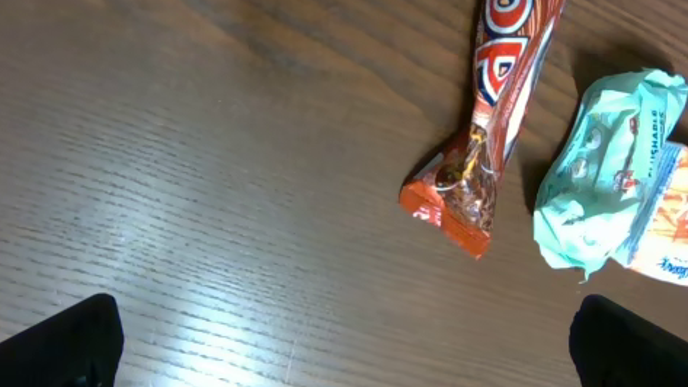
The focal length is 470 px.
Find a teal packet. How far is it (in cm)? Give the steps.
Location: (598, 181)
Opposite edges: (558, 268), (653, 70)
Apparent span = sqrt((653 - 558)^2 + (268 - 70)^2) = 220 px
Actual span ≈ 11.5 cm
Depth = focal length * actual span / apparent span = 470 * 11.5 / 220 = 24.6 cm
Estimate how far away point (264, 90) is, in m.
0.235
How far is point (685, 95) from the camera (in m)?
0.251
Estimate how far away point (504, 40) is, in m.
0.217
